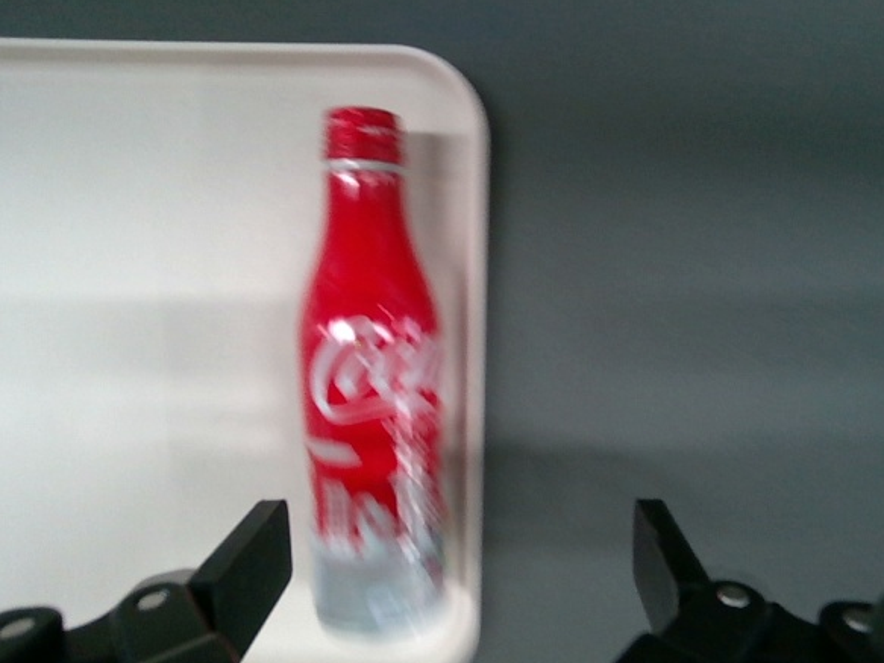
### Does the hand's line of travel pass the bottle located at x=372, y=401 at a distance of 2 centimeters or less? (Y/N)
N

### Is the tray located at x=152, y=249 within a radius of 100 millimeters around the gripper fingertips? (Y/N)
N

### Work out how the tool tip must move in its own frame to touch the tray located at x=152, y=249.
left by 13.5 centimeters, up by 6.7 centimeters, forward by 10.0 centimeters

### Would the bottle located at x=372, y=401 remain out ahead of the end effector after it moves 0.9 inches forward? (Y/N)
Y

